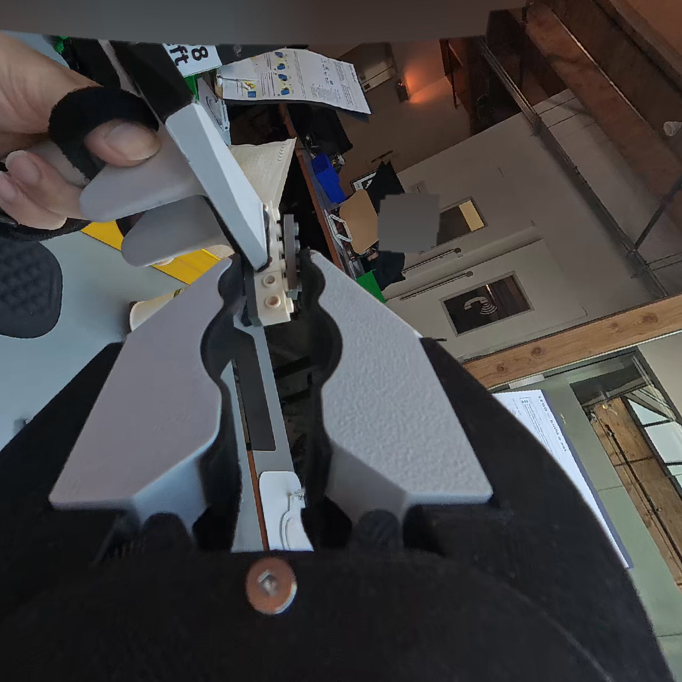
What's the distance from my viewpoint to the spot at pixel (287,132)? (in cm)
256.1 centimetres
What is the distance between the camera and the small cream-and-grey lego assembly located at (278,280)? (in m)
0.138 metres
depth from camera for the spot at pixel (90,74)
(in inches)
6.2 inches
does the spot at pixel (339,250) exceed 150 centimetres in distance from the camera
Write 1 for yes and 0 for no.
1
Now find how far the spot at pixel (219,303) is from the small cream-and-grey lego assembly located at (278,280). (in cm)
3.7 centimetres
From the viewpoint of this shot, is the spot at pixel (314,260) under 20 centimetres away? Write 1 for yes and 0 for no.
1
